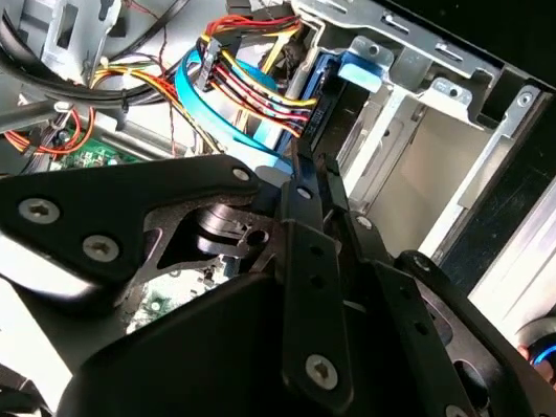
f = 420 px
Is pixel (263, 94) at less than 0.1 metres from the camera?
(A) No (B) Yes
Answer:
A
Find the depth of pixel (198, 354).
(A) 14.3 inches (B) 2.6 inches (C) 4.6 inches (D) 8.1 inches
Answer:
B
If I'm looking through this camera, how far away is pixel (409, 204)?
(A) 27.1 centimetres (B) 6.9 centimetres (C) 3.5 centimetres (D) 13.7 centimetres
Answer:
A
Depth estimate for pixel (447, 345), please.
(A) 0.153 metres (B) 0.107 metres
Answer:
B
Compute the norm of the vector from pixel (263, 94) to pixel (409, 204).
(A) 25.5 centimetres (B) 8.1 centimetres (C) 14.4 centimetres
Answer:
C
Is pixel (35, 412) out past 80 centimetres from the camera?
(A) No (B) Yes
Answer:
A
